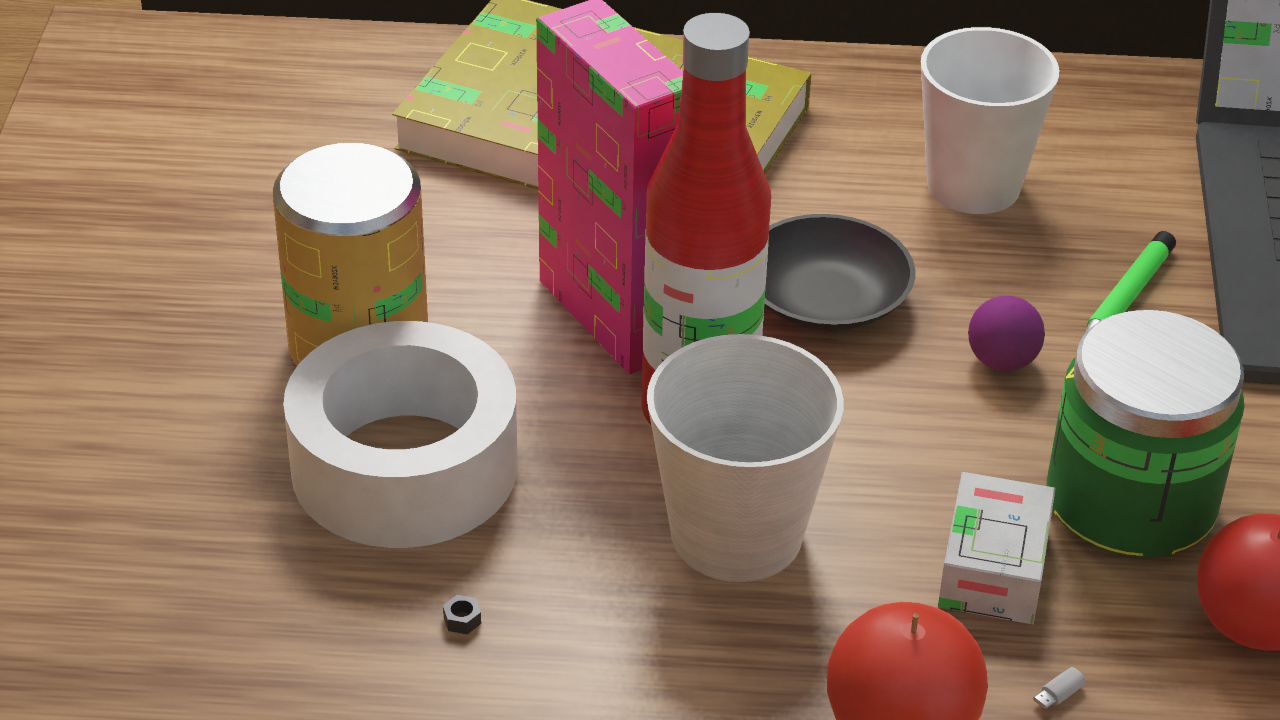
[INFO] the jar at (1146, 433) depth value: 4 feet
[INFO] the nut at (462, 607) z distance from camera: 4 feet
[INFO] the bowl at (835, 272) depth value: 4 feet
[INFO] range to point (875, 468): 4 feet
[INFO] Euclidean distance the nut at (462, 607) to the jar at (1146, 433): 1 foot
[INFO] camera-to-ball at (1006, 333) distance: 4 feet
